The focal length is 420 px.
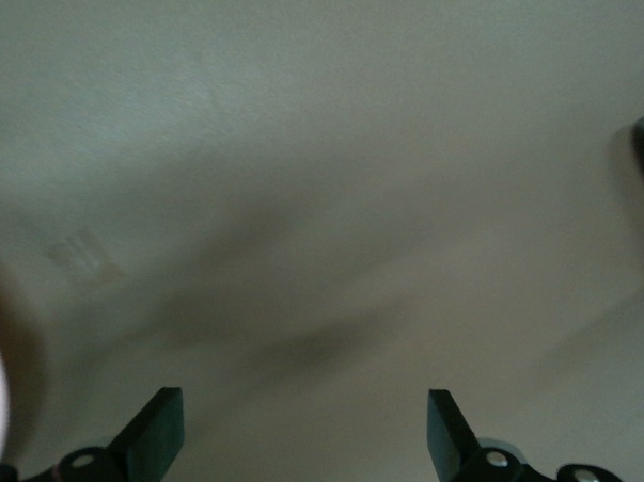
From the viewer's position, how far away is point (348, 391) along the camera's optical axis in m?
0.261

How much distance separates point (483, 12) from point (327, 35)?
0.319 feet

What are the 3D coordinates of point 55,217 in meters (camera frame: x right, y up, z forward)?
(-0.126, 0.011, 0.197)

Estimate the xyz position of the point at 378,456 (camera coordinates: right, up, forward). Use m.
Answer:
(0.038, -0.147, 0.278)

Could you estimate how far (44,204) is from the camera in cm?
19.5

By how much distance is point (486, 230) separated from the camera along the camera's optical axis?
267 millimetres

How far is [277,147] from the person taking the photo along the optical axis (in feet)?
0.721

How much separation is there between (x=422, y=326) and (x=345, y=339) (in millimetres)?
53

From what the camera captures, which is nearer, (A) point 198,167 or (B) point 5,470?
(B) point 5,470

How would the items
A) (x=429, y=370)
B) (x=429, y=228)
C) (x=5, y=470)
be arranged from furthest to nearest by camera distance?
(x=429, y=370)
(x=429, y=228)
(x=5, y=470)

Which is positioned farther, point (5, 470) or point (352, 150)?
point (352, 150)

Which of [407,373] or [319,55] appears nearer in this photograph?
[319,55]

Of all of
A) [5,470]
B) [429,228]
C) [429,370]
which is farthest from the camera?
[429,370]

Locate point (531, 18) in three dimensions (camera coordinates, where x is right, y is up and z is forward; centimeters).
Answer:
(12.8, 13.6, 24.7)

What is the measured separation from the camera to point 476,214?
0.263m

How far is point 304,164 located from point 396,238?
72 mm

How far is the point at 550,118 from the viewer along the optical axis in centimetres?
26.5

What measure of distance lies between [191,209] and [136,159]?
3.5 centimetres

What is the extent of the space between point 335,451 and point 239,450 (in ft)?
0.205

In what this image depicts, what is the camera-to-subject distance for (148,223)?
0.688ft

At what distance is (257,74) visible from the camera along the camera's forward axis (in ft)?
0.690

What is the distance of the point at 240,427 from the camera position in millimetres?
245

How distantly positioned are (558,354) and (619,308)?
0.065 metres
